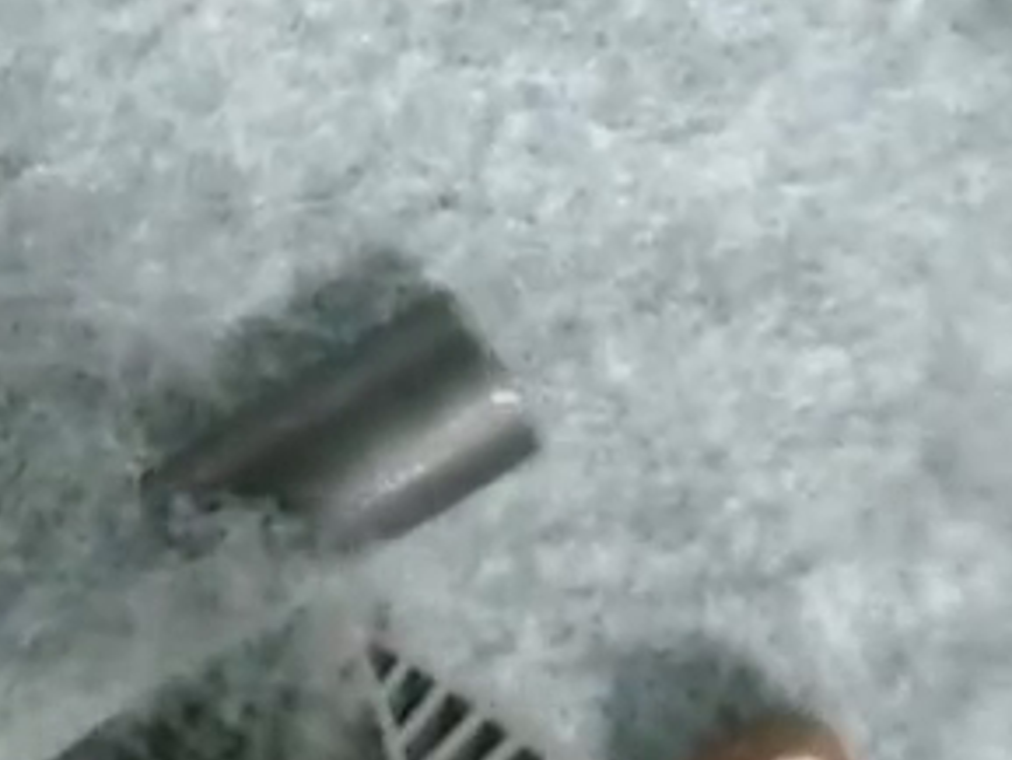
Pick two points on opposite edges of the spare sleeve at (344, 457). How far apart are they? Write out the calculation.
True size ~ 1.7 cm
Opposite edges: (294, 374), (390, 533)
Size in the image = sqrt((390 - 294)**2 + (533 - 374)**2) = 186 px
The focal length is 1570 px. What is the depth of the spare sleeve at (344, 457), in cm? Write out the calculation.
Distance from the camera = focal length * true size / size in the image = 1570 * 1.7 / 186 = 14.3 cm
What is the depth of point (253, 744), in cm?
11.7
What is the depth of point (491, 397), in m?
0.14
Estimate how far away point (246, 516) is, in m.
0.14
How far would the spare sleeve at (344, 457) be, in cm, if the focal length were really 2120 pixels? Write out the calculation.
Distance from the camera = focal length * true size / size in the image = 2120 * 1.7 / 186 = 19.4 cm
